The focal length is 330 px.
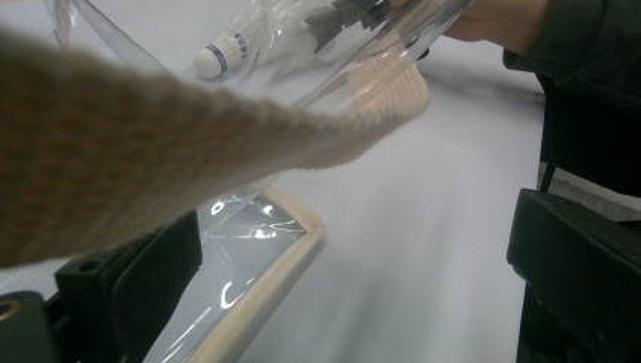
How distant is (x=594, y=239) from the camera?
2.55 inches

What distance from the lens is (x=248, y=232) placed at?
0.172 metres

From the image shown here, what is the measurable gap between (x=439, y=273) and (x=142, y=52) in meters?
0.304

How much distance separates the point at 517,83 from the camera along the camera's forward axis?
411mm

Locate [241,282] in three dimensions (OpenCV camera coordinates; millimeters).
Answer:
(-37, 47, 153)

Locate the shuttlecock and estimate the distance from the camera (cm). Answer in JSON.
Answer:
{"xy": [227, 49], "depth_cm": 28.0}

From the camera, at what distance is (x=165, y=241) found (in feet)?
0.244

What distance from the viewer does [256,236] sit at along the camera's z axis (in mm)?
172

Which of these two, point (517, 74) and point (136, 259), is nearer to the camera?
point (136, 259)

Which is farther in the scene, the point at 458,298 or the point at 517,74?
the point at 517,74

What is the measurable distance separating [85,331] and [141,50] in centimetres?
30.3

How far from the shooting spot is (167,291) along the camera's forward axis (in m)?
0.075

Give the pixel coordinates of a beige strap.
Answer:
[150, 165]

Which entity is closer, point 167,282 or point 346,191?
point 167,282

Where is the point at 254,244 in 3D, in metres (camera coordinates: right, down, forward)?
(-0.034, 0.032, 0.168)

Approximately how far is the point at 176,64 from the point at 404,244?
255 mm

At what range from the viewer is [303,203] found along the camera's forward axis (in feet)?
0.628

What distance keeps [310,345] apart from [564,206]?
0.111m

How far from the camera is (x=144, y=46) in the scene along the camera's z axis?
31.4 cm
